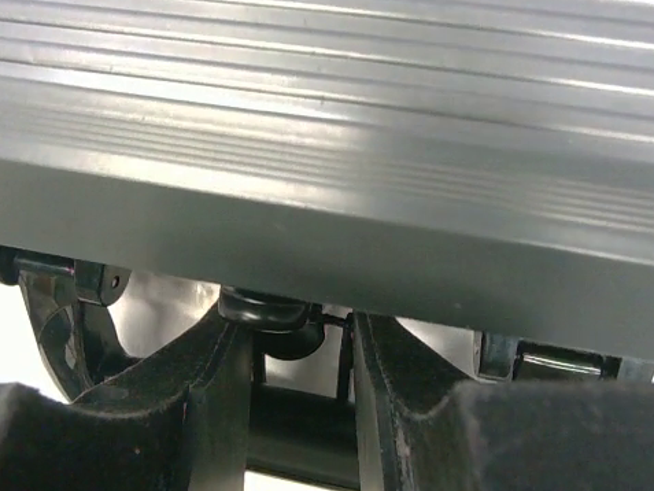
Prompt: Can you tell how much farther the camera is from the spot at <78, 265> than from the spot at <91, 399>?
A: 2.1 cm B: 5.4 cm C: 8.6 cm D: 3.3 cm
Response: B

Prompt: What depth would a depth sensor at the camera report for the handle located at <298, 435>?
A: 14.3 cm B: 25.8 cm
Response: A

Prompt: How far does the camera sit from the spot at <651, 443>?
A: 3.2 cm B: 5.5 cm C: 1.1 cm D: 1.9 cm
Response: A

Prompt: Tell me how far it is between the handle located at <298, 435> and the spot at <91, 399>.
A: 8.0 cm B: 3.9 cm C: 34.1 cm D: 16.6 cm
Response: A

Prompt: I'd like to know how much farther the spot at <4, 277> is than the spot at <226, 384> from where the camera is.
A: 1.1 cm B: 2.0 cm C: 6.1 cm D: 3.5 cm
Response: D

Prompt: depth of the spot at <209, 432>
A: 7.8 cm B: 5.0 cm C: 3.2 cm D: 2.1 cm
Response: A

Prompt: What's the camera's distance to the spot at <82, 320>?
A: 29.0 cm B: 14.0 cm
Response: B

